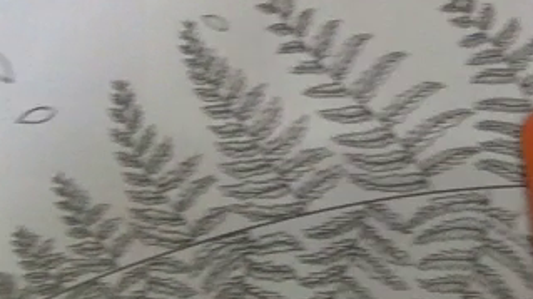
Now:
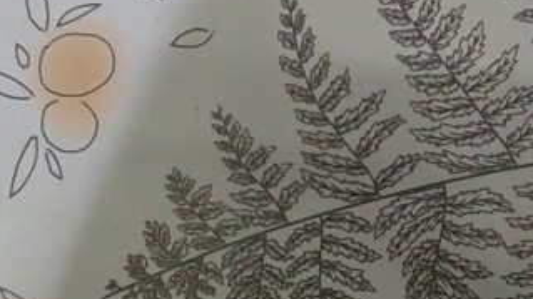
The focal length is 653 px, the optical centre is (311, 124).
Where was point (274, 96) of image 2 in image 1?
[106, 162]
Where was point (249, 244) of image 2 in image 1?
[85, 288]
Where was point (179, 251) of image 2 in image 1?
[23, 297]
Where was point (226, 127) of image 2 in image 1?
[66, 190]
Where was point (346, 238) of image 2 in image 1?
[168, 278]
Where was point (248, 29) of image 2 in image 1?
[85, 107]
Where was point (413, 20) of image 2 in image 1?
[223, 97]
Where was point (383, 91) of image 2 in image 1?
[198, 155]
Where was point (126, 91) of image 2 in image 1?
out of view
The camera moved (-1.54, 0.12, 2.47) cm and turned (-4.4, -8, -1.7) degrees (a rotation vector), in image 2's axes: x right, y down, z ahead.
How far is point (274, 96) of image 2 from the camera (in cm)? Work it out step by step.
In image 1: (106, 162)
Lens distortion: small
Corrected for the turn = (106, 162) rotated by (4.4, 8, 1.7) degrees = (203, 107)
Shift in x = 203 - 274 = -71 px
Pixels from centre = 203 - 311 = -108 px
Depth = (focal length · move right - pixels from centre · move ahead) / shift = (653 · (-1.54) - (-108) · 2.47) / (-71) = (-1005.62 - (-266.76)) / (-71) = -738.86 / (-71) = 10.4 cm
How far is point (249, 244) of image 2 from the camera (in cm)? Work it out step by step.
In image 1: (85, 288)
Lens distortion: small
Corrected for the turn = (85, 288) rotated by (4.4, 8, 1.7) degrees = (182, 225)
Shift in x = 182 - 249 = -67 px
Pixels from centre = 182 - 311 = -129 px
Depth = (focal length · move right - pixels from centre · move ahead) / shift = (653 · (-1.54) - (-129) · 2.47) / (-67) = (-1005.62 - (-318.63)) / (-67) = -686.99 / (-67) = 10.3 cm
